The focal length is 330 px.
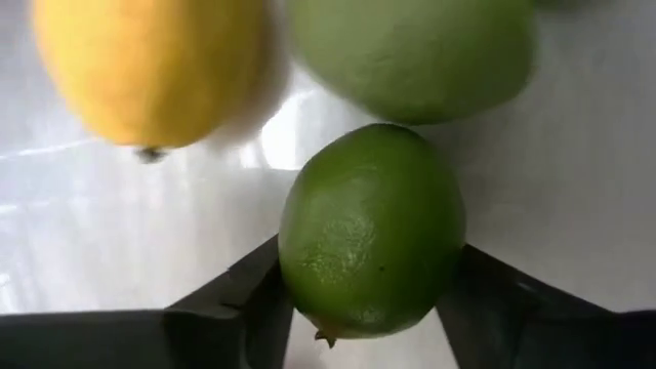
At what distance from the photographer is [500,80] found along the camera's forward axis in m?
0.080

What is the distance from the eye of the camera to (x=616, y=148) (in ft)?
0.361

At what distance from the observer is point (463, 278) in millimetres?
78

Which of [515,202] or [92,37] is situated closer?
[92,37]

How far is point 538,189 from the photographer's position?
114 mm

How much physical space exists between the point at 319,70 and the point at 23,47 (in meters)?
0.124

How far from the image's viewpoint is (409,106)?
82 millimetres

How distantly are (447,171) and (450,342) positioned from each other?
45 mm

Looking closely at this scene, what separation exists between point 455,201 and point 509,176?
0.163 feet

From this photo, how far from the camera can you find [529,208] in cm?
11.6

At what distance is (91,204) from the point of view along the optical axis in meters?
0.133

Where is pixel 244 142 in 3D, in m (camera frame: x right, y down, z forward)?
(-0.032, -0.017, 0.123)

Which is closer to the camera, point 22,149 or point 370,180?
point 370,180

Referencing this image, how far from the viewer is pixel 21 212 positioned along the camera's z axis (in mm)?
136

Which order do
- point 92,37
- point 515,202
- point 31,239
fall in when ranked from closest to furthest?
point 92,37 < point 515,202 < point 31,239

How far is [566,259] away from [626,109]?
0.177 feet

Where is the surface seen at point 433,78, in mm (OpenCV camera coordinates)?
(23, -25, 76)

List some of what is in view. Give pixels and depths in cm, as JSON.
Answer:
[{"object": "lime", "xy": [371, 231], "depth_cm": 6.9}, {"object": "cucumber", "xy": [410, 51], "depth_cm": 7.4}, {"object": "lemon", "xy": [155, 64], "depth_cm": 7.3}]
